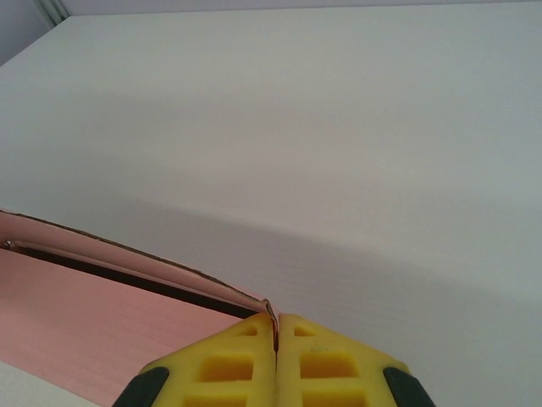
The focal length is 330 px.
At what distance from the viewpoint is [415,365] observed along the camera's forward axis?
7.25 inches

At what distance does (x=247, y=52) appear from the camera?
16.84 inches

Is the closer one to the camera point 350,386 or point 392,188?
point 350,386

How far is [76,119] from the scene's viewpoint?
1.320 feet

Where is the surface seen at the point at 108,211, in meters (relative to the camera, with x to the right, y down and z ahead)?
(-0.148, 0.008, 0.299)

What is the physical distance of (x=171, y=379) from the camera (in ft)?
0.197

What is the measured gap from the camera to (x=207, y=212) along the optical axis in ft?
0.912

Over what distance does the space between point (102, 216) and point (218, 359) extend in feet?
0.875

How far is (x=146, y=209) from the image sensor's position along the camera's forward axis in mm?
292

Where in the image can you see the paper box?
[93, 322]

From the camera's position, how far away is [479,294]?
201mm

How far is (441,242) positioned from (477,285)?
34 millimetres

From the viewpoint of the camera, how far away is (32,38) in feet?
2.079

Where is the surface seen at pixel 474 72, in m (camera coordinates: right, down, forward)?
(0.202, -0.130, 0.327)

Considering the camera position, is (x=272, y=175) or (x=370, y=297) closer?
(x=370, y=297)

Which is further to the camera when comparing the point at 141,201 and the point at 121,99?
the point at 121,99

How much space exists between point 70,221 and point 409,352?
29.3cm

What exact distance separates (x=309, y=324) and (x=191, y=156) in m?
0.268
